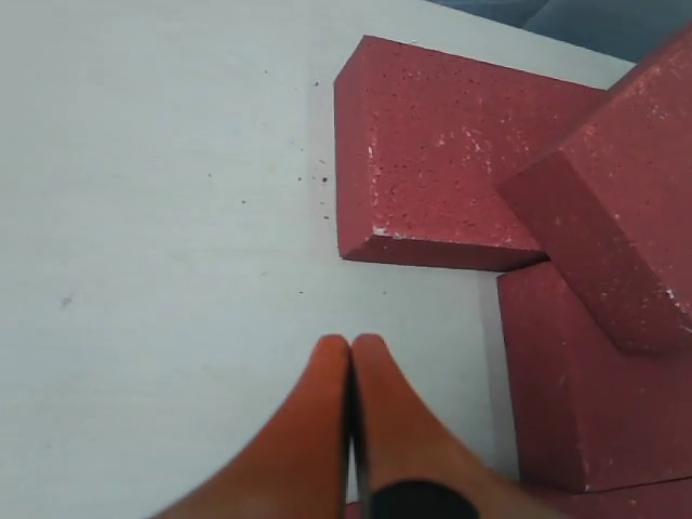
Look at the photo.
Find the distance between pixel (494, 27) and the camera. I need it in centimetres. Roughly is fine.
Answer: 41
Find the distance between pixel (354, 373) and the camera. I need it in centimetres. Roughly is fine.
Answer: 10
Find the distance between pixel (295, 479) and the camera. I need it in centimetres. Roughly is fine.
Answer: 7
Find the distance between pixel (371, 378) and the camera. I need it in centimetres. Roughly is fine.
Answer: 9
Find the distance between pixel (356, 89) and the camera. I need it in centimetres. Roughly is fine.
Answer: 30
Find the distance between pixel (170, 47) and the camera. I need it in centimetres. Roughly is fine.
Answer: 30
